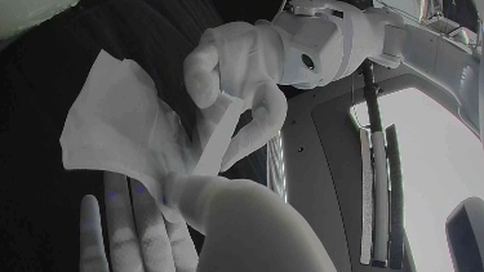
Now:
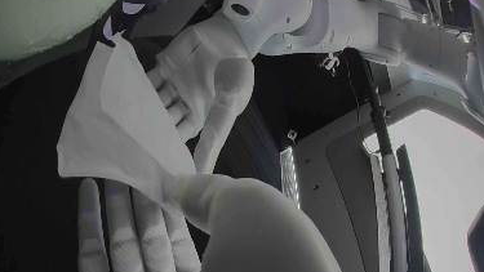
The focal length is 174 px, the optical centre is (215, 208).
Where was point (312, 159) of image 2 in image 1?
[298, 120]
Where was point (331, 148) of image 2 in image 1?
[317, 112]
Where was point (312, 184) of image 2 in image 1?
[297, 146]
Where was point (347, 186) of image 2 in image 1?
[332, 151]
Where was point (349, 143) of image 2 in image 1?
[337, 109]
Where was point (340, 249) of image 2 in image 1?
[322, 211]
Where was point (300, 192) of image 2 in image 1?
[284, 152]
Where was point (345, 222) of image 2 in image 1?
[328, 185]
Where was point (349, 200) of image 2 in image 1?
[333, 165]
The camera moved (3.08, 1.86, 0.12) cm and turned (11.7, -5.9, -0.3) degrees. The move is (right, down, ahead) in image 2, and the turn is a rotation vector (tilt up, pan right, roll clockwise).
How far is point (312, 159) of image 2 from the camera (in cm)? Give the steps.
Same point in image 1: (298, 120)
Lens distortion: too large to triangulate
Estimated depth ≈ 208.9 cm
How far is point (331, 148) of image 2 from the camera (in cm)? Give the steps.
Same point in image 1: (317, 112)
Lens distortion: too large to triangulate
Estimated depth ≈ 194.0 cm
